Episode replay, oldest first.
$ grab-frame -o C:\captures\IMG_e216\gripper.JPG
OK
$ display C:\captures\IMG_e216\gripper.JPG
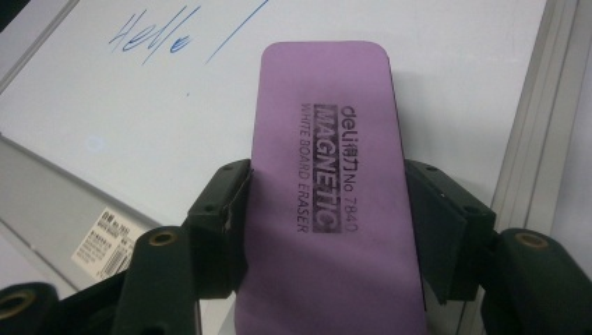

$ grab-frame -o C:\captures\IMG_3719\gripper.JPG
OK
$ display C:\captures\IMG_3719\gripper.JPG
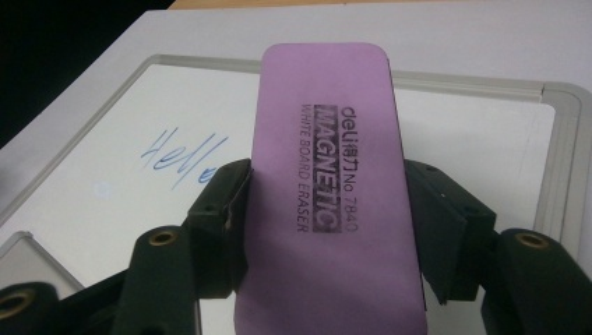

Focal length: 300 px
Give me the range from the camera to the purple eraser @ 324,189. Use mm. 87
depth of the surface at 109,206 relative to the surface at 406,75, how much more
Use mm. 39
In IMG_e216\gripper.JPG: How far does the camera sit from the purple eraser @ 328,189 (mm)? 86
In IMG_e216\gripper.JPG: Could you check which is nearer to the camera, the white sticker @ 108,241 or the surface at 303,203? surface at 303,203
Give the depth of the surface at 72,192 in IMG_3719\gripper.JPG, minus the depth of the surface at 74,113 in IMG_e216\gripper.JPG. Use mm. 63
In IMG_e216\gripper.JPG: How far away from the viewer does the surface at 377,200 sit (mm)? 84
